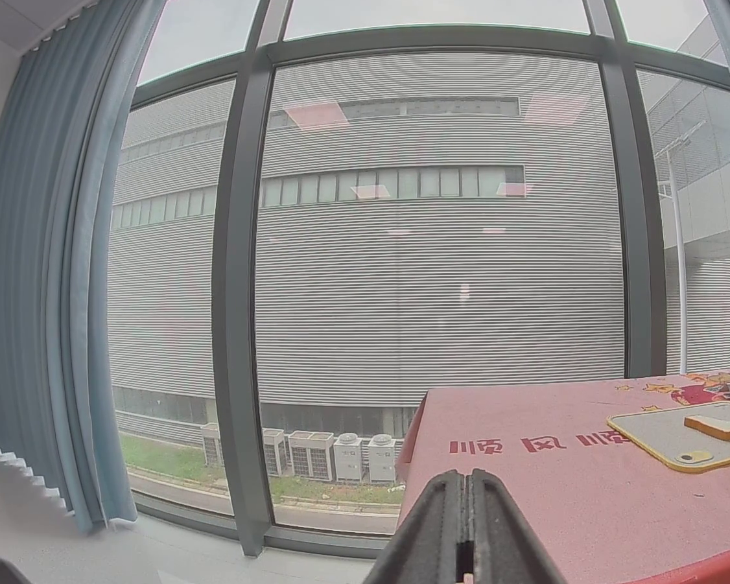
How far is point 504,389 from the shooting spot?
2.119ft

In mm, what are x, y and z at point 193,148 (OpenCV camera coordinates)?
(-755, -604, 1375)

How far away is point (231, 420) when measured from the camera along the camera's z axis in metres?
1.135

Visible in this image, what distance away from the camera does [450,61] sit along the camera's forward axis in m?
1.178

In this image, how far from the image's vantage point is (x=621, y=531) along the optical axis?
0.553ft

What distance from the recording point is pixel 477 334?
1115mm

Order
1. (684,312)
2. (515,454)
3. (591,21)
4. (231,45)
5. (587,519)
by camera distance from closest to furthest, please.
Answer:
(587,519) → (515,454) → (684,312) → (591,21) → (231,45)

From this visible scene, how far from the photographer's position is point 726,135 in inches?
32.96

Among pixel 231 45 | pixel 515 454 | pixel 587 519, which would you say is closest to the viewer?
pixel 587 519

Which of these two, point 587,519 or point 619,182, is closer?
point 587,519

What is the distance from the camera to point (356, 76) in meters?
1.270

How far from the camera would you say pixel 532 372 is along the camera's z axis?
106.0cm

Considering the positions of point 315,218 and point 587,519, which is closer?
point 587,519

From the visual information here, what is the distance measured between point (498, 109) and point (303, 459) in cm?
153.6

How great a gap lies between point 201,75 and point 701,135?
7.112 ft

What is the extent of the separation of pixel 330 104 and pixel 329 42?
288 mm

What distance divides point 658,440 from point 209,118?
68.97 inches

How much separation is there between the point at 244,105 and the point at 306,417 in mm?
1194

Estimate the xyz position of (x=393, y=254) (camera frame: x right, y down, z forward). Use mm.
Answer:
(99, -132, 1198)

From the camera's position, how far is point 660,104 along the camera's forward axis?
0.940 m

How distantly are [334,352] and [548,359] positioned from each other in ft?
2.511

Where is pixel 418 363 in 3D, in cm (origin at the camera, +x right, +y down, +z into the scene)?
(18.1, 25.1, 116.1)

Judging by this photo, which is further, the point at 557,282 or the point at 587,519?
the point at 557,282
